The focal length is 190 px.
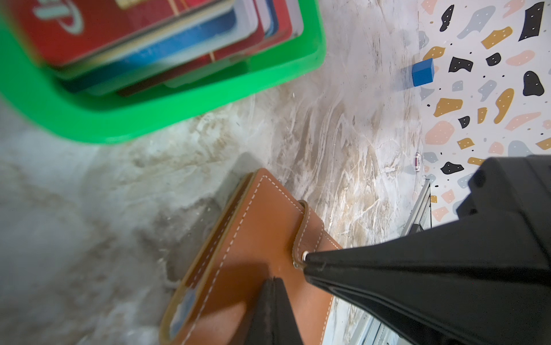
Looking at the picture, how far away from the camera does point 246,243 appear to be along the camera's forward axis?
87 millimetres

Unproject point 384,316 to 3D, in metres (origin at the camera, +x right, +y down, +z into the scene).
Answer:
(0.055, 0.062, 0.094)

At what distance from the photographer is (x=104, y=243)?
65mm

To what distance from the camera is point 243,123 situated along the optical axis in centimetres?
10.4

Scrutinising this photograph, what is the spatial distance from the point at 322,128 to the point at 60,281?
6.29 inches

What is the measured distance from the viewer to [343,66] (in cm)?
18.3

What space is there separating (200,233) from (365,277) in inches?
2.91

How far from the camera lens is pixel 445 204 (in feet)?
1.814

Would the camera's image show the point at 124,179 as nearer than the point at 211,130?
Yes

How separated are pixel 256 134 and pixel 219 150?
0.083 ft

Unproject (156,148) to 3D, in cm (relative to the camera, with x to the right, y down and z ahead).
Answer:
(-4.5, -1.2, 7.6)

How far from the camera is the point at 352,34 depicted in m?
0.194

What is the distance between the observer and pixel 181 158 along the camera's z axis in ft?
0.270

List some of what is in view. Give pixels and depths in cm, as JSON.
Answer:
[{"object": "credit cards", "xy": [134, 29], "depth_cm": 5.0}, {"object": "small blue cube", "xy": [422, 72], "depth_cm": 37.1}]

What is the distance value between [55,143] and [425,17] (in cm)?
68.3

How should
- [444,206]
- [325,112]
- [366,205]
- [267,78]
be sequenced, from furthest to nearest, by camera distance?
[444,206] → [366,205] → [325,112] → [267,78]

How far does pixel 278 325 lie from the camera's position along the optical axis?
0.066 m

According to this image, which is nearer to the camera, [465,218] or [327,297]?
[465,218]
